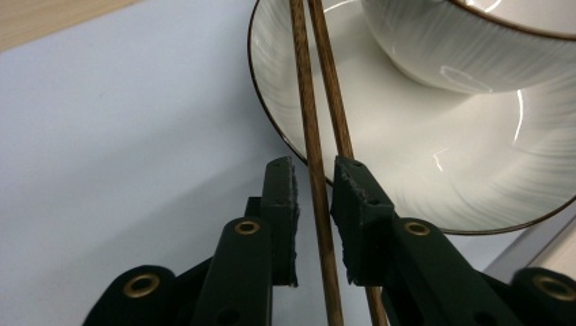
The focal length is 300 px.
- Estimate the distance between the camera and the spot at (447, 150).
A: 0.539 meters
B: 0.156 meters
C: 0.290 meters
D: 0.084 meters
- B
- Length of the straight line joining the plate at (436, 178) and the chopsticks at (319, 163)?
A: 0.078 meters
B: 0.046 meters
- A
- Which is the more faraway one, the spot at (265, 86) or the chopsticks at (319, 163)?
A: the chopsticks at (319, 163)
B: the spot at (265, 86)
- B
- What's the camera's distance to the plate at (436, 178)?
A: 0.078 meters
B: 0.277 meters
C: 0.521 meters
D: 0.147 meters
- D
